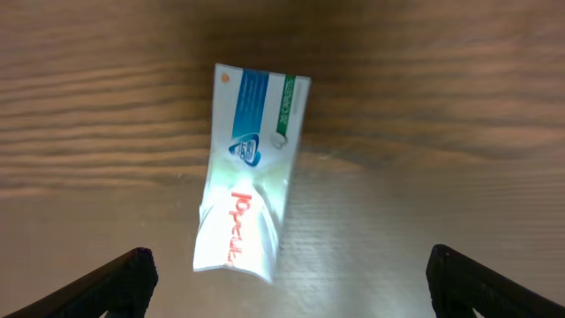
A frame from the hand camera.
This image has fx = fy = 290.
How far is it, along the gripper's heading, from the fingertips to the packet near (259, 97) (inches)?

approximately 3.1 inches

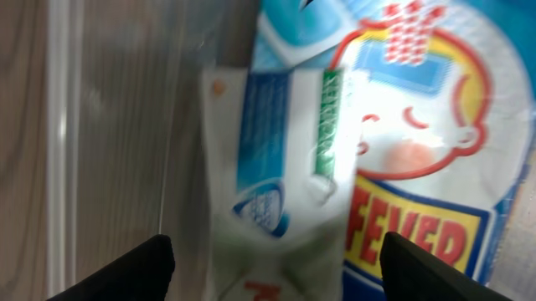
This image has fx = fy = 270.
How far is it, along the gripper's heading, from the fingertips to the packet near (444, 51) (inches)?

approximately 0.9 inches

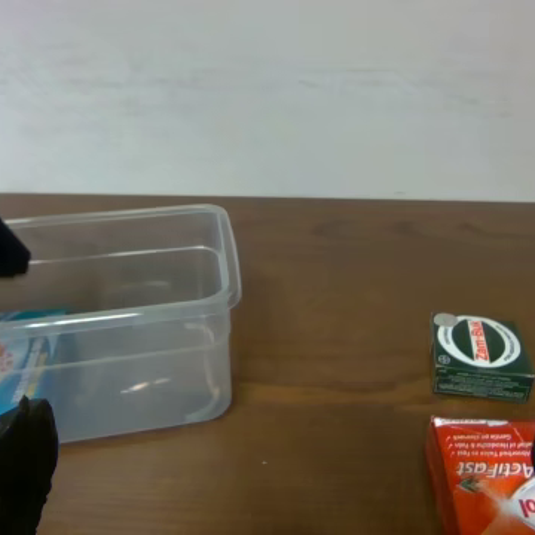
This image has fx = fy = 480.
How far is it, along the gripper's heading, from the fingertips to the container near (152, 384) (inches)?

approximately 6.0 inches

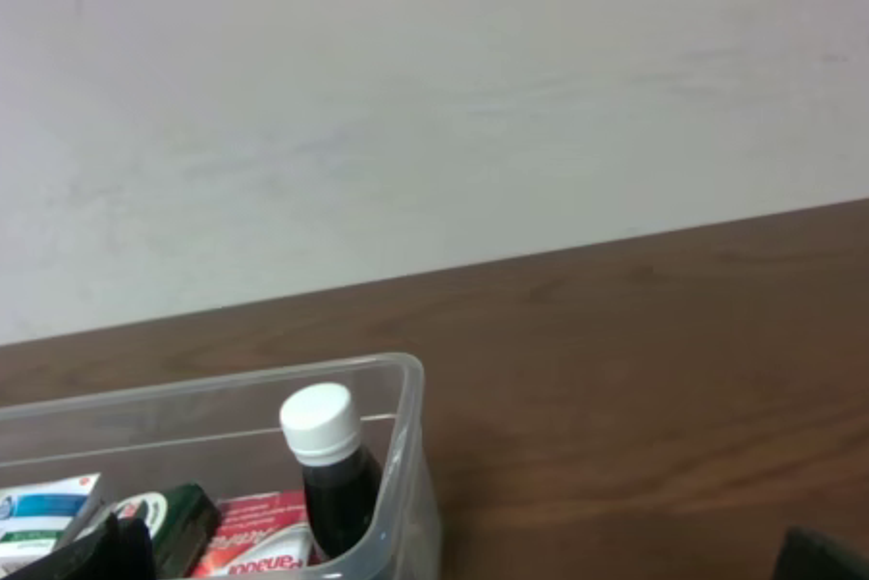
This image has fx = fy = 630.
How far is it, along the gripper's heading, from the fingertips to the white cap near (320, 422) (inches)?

approximately 5.1 inches

